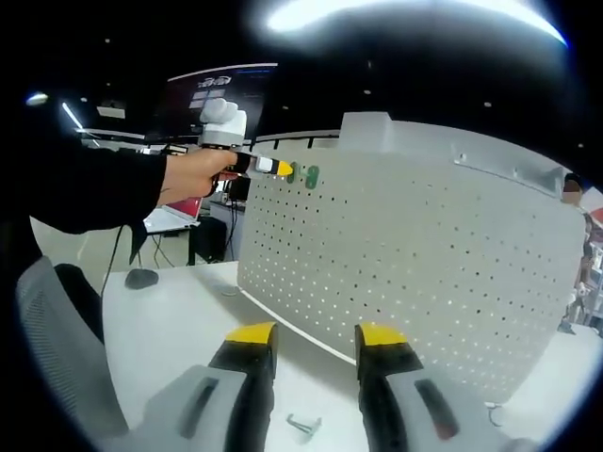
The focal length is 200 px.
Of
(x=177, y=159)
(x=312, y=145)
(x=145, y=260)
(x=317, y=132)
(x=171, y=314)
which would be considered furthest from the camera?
(x=312, y=145)

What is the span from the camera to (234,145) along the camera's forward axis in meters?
0.259

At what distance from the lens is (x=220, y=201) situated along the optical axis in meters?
2.815

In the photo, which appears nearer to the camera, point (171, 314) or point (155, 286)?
point (171, 314)

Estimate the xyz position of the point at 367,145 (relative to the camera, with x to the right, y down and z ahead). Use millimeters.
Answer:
(815, -1298, 2743)

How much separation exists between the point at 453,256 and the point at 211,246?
2736mm

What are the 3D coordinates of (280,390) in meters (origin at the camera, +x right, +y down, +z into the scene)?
(-0.050, 0.237, 0.224)

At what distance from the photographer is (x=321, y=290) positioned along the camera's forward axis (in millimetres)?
350

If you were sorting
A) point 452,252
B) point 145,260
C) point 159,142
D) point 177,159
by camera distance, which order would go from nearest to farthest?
point 177,159 → point 452,252 → point 159,142 → point 145,260

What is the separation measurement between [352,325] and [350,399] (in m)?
0.134

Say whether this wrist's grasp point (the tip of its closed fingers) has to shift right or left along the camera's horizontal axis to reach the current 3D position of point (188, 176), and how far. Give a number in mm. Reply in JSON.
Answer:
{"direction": "left", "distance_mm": 175}

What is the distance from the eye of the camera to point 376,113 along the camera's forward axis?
263.2 cm

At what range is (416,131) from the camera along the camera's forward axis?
2308 mm

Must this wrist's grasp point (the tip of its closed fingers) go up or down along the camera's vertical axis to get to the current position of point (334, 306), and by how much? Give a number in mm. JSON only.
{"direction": "down", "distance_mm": 79}

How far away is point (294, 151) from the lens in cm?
38.6

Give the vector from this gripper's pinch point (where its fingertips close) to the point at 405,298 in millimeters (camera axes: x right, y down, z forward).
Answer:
(126, 47, 137)

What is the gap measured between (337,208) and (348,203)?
0.020 meters

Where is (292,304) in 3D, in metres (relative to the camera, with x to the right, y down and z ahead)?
(-0.044, 0.152, 0.391)

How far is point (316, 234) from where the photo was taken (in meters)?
0.357

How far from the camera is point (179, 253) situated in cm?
229.8

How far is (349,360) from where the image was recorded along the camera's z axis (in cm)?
31.4

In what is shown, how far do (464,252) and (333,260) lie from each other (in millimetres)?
214

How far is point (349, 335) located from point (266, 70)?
0.845 metres

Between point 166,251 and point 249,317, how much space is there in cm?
266.4

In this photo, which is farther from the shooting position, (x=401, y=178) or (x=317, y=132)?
(x=317, y=132)

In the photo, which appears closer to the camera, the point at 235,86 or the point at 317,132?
the point at 235,86

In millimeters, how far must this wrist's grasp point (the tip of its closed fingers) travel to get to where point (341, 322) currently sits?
229
